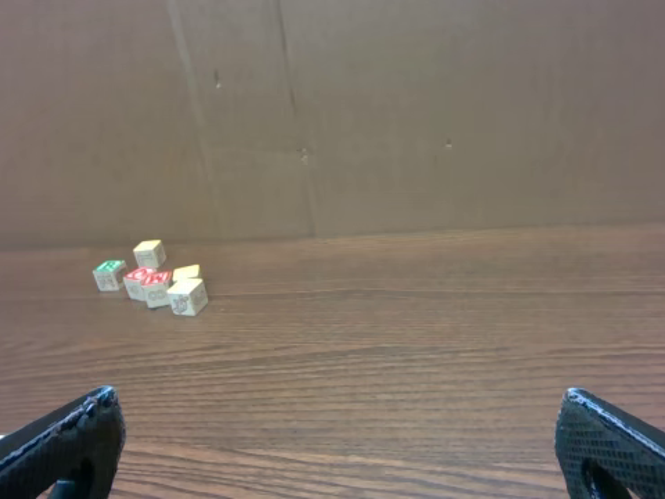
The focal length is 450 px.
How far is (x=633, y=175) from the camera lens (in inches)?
21.19

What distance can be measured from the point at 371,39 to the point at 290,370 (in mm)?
389

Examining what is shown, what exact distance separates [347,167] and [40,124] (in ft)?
1.550

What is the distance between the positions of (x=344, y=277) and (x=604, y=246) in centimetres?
30.9

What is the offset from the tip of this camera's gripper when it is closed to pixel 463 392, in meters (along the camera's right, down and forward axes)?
(0.100, 0.076, 0.250)

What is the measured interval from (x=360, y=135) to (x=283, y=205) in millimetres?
153

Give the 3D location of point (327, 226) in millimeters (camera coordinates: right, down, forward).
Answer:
(-7, -33, 648)

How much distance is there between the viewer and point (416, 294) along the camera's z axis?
18.89 inches

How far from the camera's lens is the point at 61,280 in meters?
0.638

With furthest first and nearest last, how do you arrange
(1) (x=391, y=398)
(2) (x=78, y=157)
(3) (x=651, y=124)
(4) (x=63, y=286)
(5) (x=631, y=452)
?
(2) (x=78, y=157)
(4) (x=63, y=286)
(3) (x=651, y=124)
(1) (x=391, y=398)
(5) (x=631, y=452)

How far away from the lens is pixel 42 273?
669 mm

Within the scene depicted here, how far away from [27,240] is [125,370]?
0.514 m

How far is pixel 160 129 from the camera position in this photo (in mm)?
637

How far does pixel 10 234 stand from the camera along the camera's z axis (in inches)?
31.24

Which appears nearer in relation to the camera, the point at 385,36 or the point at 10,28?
the point at 385,36

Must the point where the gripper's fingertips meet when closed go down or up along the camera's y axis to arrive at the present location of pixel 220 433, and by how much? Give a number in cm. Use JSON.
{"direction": "down", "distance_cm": 10.5}

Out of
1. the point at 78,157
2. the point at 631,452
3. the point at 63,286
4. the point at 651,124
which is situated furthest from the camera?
the point at 78,157

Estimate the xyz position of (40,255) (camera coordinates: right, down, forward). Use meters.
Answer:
(-0.479, 0.010, 0.737)

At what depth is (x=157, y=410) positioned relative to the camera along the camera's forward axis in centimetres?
37.2

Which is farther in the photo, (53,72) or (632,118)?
(53,72)

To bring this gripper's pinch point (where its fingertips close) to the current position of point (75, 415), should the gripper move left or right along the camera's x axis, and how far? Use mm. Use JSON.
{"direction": "left", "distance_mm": 46}

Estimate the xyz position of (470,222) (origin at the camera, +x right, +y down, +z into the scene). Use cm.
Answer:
(18.6, -3.7, 60.4)

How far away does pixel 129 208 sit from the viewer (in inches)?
27.92

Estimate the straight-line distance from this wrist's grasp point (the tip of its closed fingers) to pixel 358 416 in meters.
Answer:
0.260

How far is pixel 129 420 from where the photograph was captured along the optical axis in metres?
0.366

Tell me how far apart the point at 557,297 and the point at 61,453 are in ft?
1.494

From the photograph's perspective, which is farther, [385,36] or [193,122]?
[193,122]
